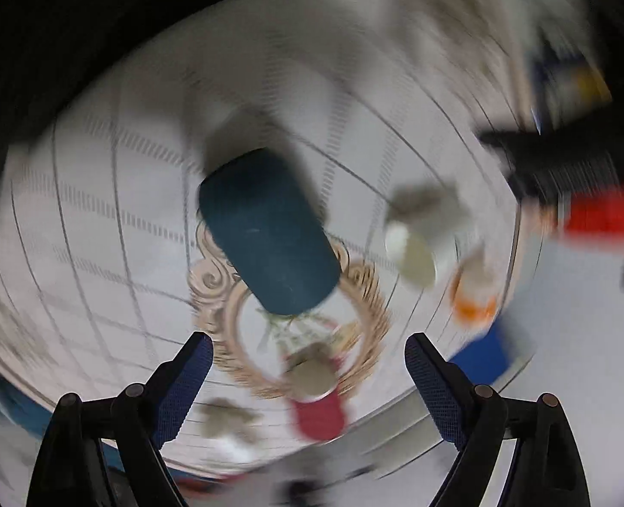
<question>What distance separates the point at <155, 144> from the point at <193, 83>, in centimeters?</question>
<answer>5.3 centimeters</answer>
<question>How far apart are the point at <448, 179> and the point at <337, 446> in real space, point to point, in centimeters?</question>
<answer>216.3 centimeters</answer>
<question>What's the camera depth reading for the point at <448, 179>, in centimeters?</question>
<answer>27.4 centimeters</answer>
<question>Please report the distance between the lens and the point at <232, 321>. Answer in centimeters.</question>
<answer>26.7 centimeters</answer>
<question>How far is the point at <294, 487> from me, looking through this camera, in centimeters?</question>
<answer>135.1 centimeters</answer>
<question>Of the point at <193, 83> and the point at <380, 428>, which is a longer way from the camera?</question>
<answer>the point at <380, 428></answer>
<question>Determine the distance from the point at <232, 321> to the point at <380, 428>. Answer in centimeters.</question>
<answer>98.4 centimeters</answer>
<question>What's the z-distance of the point at <155, 144> from the camera, in centimeters?</question>
<answer>16.2 centimeters</answer>
